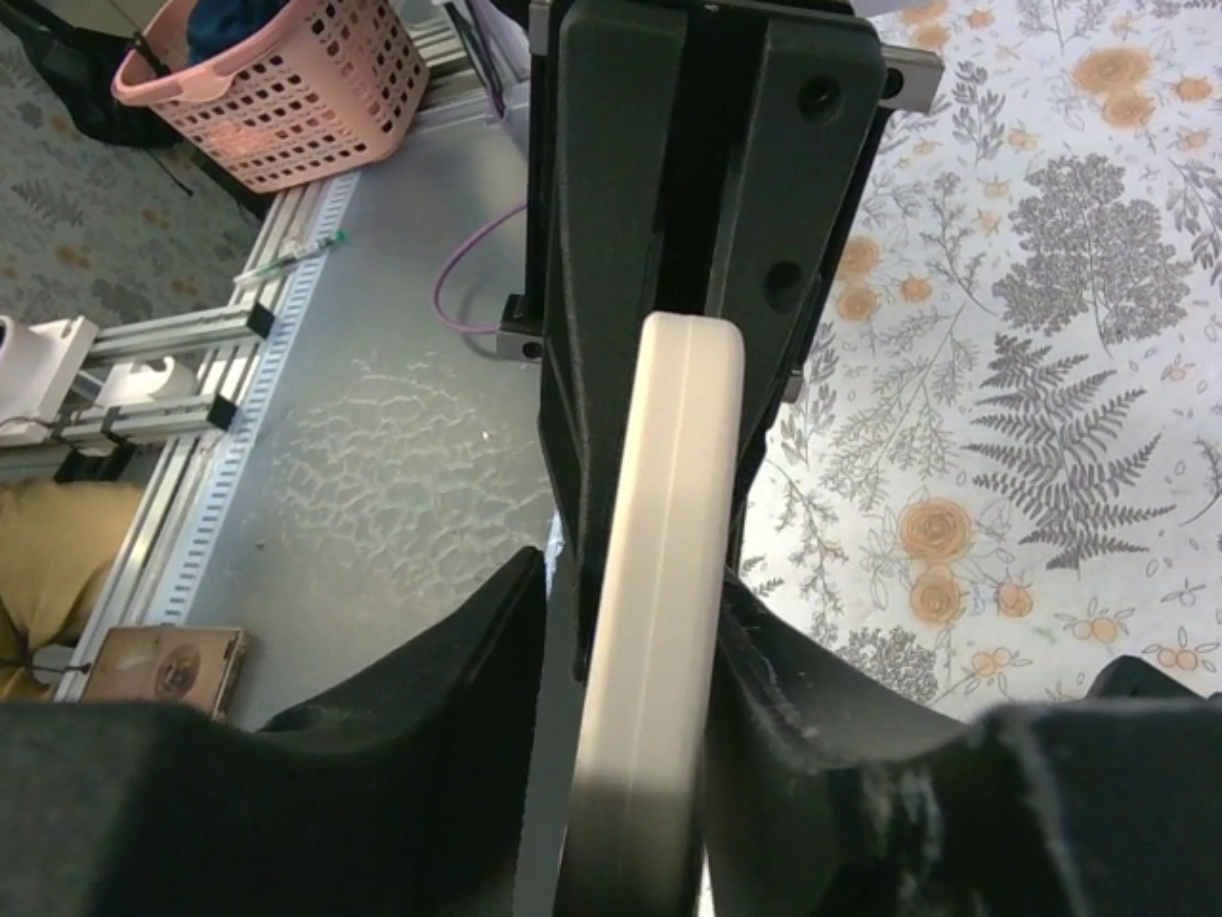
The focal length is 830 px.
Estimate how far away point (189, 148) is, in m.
2.234
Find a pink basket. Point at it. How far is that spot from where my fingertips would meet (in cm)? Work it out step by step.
Where the fingertips would meet: at (614, 569), depth ≈ 14.9 cm
Pink basket: at (298, 104), depth ≈ 81.4 cm
Forward = object depth - fingertip depth = 81.4 - 14.9 = 66.5 cm
Right of the fingertips ≈ -31.7 cm
Down from the fingertips ≈ -37.9 cm
Distance = sqrt(forward^2 + right^2 + down^2) = sqrt(66.5^2 + (-31.7)^2 + (-37.9)^2) = 82.8 cm
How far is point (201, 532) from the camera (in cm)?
73.0
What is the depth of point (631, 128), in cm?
14.9
